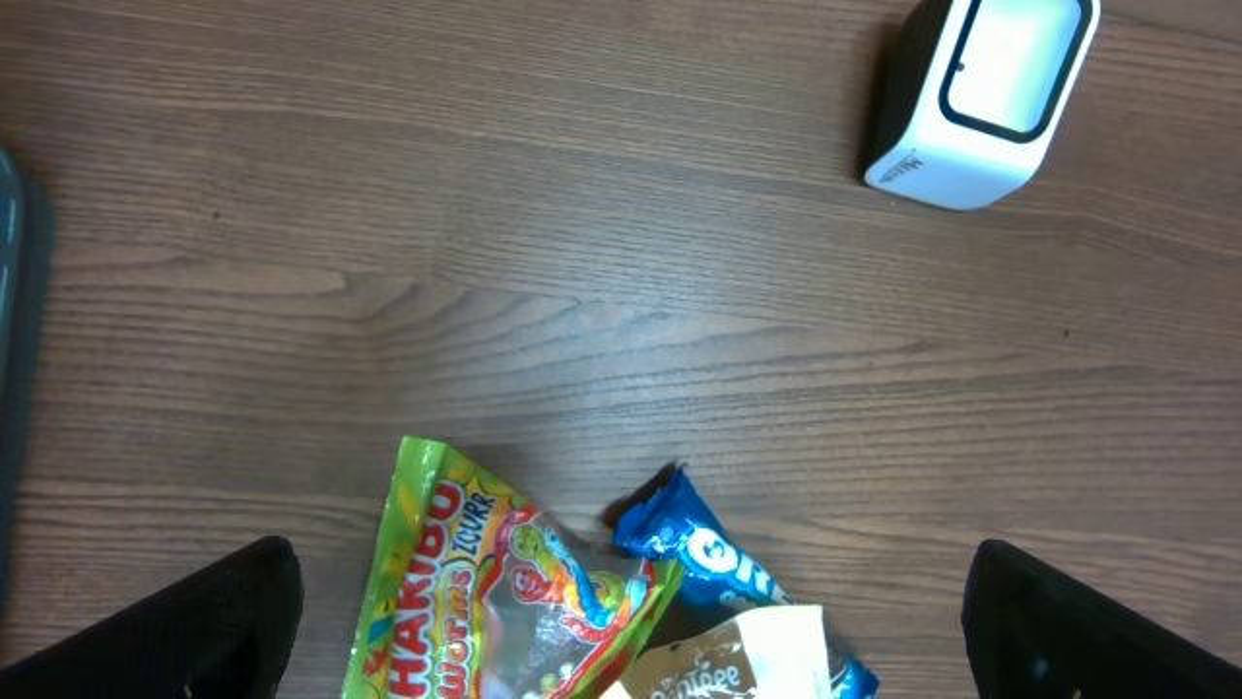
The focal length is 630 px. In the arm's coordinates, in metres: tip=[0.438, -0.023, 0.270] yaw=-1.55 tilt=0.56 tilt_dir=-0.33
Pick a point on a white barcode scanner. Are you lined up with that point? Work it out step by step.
White barcode scanner: at (990, 55)
Where the gripper would land: (522, 438)
Offset right in the image ≈ 0.250 m
Offset up in the image ≈ 0.217 m
Image right, in the arm's axes = (cos(yaw), sin(yaw)) = (cos(-1.55), sin(-1.55)) = (0.021, -1.000)
Image up, in the arm's axes = (-sin(yaw), cos(yaw)) = (1.000, 0.021)
Move = offset right * image right + offset up * image up = 0.250 * (0.021, -1.000) + 0.217 * (1.000, 0.021) = (0.222, -0.245) m
Goal = tip + move = (0.438, -0.023) + (0.222, -0.245) = (0.660, -0.268) m
Length of the move = sqrt(0.222^2 + (-0.245)^2) = 0.331 m
Lined up (within 0.02 m)? 0.331 >= 0.02, so no
